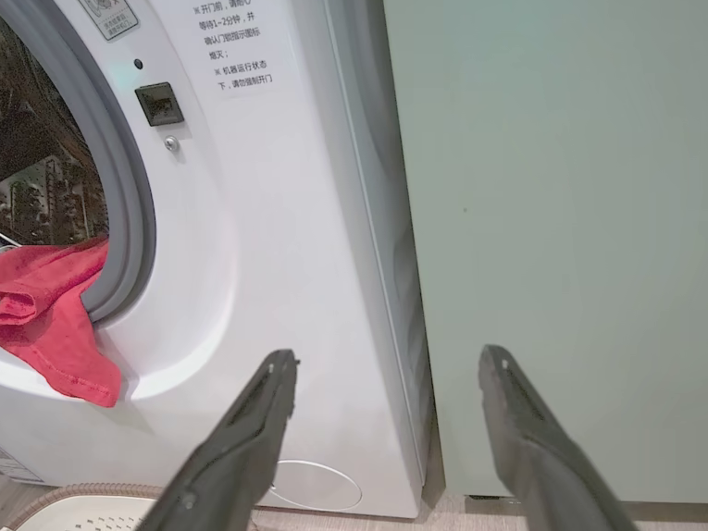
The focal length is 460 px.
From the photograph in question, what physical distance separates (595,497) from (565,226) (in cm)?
21.7

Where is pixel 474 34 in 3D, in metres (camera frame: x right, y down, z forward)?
(0.055, -0.106, 0.209)

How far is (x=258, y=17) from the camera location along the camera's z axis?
21.6cm

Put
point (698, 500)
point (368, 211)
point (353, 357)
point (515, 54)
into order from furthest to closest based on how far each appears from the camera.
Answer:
point (698, 500) > point (353, 357) > point (368, 211) > point (515, 54)

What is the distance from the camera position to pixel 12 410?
0.506 m

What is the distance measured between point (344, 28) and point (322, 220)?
103mm

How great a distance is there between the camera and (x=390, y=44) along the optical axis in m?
0.220

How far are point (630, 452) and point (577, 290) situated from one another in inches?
7.56

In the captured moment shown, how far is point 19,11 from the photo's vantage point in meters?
0.251

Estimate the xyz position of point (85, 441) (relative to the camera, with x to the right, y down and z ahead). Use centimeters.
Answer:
(-30.4, 20.1, 51.6)

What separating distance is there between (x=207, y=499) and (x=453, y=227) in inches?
8.85

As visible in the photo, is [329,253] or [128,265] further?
[128,265]

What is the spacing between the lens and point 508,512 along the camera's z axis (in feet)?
1.630

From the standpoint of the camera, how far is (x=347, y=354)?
0.342 m

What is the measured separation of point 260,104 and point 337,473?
14.30 inches

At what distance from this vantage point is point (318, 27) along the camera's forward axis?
222 mm

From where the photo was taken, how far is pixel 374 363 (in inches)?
13.46

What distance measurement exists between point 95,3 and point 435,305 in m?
0.258

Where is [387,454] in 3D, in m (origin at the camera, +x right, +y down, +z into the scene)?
(0.032, 0.179, 0.416)

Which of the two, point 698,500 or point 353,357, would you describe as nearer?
point 353,357

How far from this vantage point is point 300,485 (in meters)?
0.482

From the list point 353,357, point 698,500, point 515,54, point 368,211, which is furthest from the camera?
point 698,500
